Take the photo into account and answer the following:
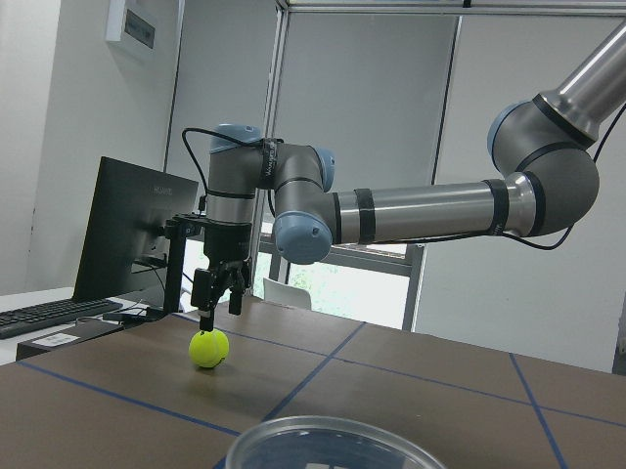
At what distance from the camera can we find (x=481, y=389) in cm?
88.9

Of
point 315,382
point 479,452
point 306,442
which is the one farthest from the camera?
point 315,382

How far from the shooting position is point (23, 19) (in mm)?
2039

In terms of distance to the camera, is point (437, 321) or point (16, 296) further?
point (437, 321)

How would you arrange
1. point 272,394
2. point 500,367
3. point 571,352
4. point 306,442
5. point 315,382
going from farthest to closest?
point 571,352, point 500,367, point 315,382, point 272,394, point 306,442

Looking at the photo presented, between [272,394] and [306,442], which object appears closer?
[306,442]

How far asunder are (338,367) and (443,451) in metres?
0.305

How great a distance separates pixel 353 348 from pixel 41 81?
1903 mm

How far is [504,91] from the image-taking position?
2.313 metres

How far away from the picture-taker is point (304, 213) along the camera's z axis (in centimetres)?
60.5

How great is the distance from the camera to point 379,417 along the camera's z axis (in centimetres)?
68.7

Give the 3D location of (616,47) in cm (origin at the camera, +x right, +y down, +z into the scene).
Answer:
(39.6, -24.7, 58.8)

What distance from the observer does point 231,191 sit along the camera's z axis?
683 mm

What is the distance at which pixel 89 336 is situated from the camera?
3.153ft

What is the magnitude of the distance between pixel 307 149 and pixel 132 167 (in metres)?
0.537

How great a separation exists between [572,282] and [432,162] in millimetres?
930

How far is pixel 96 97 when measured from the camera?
2313mm

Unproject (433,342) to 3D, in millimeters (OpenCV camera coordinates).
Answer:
(320, 281, 1203)

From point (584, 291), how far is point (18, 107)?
109.67 inches

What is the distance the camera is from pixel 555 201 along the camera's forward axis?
1.934 feet

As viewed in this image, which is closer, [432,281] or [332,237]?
[332,237]

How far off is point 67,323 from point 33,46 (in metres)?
1.483

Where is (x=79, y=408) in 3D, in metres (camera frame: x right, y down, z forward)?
(-0.298, 0.221, 0.579)
